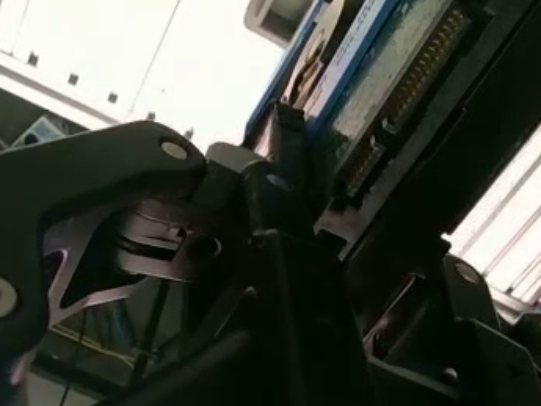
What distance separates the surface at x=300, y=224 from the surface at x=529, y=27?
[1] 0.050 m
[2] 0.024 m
[1] 0.050 m
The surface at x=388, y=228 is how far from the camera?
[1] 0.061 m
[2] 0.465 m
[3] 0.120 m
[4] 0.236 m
[3] 0.120 m
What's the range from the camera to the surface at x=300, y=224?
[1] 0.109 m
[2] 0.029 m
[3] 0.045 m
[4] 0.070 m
[1] 0.109 m
